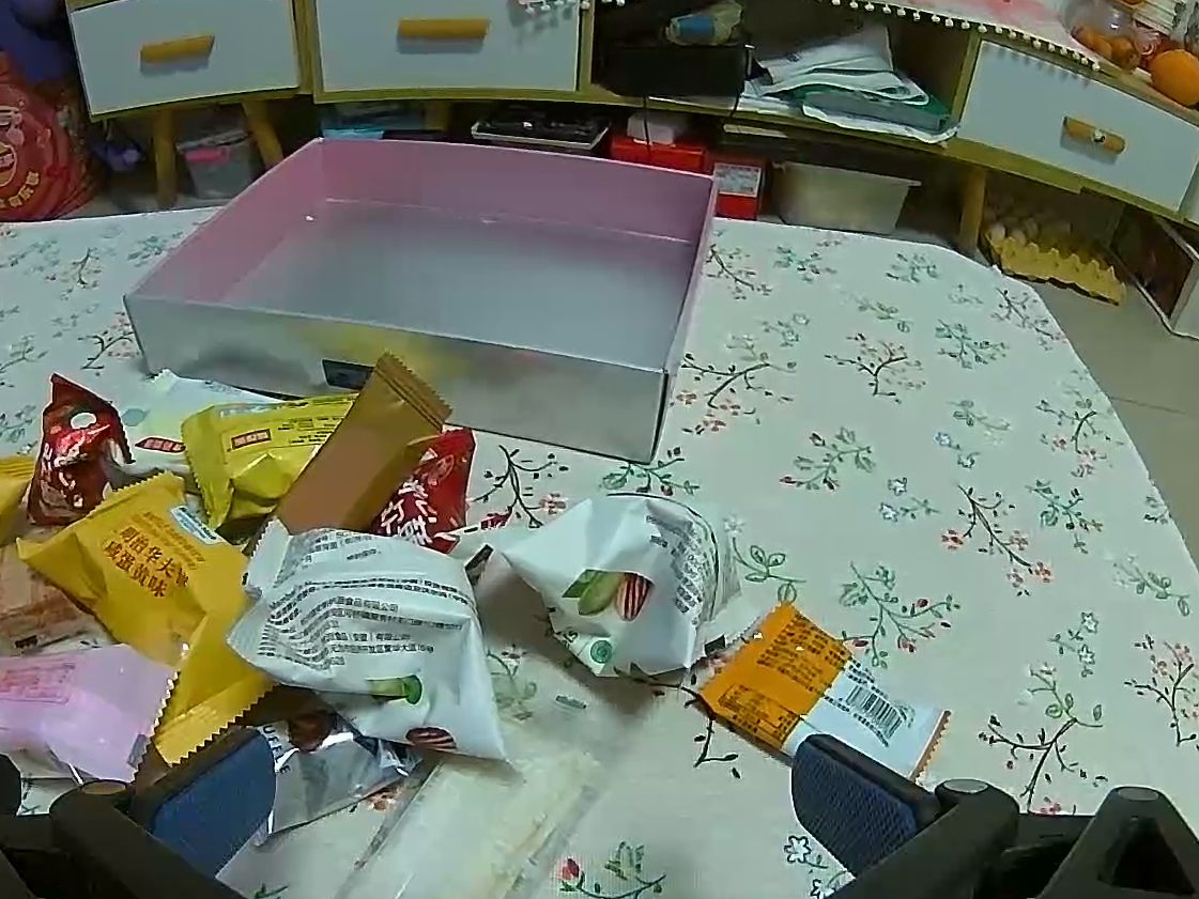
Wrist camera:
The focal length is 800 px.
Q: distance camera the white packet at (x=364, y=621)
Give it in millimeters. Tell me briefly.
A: The white packet at (x=364, y=621) is at a depth of 198 mm.
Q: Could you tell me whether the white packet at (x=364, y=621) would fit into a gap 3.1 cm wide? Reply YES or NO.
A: NO
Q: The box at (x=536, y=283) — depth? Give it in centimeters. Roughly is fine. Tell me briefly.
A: From where the picture was taken, the box at (x=536, y=283) is about 40 cm away.
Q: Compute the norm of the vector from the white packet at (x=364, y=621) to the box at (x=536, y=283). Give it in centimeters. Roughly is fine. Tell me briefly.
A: The Euclidean distance from the white packet at (x=364, y=621) to the box at (x=536, y=283) measures 26 cm.
